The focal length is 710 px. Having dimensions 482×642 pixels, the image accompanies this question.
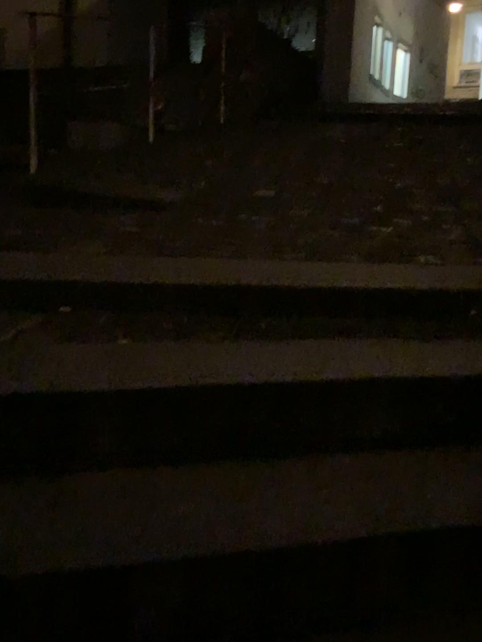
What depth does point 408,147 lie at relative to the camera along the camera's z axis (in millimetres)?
4563

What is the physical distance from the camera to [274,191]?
337cm

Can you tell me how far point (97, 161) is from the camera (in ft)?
13.3

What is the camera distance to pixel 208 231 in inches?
104

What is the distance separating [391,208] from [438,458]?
1.80 meters

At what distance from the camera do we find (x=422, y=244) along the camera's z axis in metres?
2.57

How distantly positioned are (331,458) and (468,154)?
332cm

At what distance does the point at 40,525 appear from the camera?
1.21m

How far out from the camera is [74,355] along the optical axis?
159 centimetres

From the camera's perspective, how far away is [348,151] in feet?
14.5

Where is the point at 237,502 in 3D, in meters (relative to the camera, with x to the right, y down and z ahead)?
(-0.01, 0.34, 1.35)

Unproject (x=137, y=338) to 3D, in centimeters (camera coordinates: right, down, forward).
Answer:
(-25, 4, 170)

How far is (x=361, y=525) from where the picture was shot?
1293 mm

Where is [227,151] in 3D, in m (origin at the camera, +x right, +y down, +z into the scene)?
(-0.08, -1.06, 4.37)

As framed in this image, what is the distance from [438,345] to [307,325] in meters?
0.34

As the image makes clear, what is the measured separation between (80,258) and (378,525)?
4.43ft
